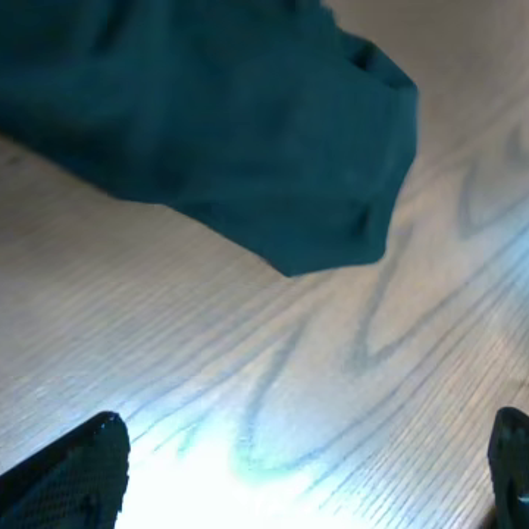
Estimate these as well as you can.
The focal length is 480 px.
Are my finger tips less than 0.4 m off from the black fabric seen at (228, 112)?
Yes.
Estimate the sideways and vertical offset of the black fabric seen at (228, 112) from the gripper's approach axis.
0.035 m to the left, 0.035 m up.
